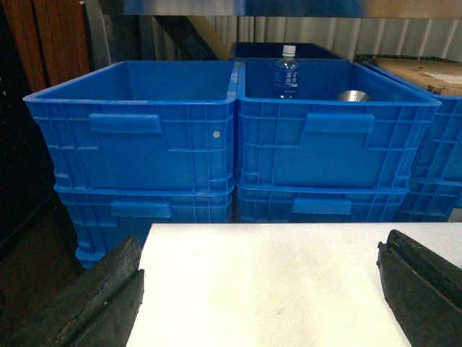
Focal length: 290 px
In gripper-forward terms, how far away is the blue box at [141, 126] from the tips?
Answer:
32.3cm from the fingertips.
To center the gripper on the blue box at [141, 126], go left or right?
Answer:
That's left.
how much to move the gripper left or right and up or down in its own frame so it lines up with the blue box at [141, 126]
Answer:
It's 14.1cm left and 7.5cm down in the gripper's frame.
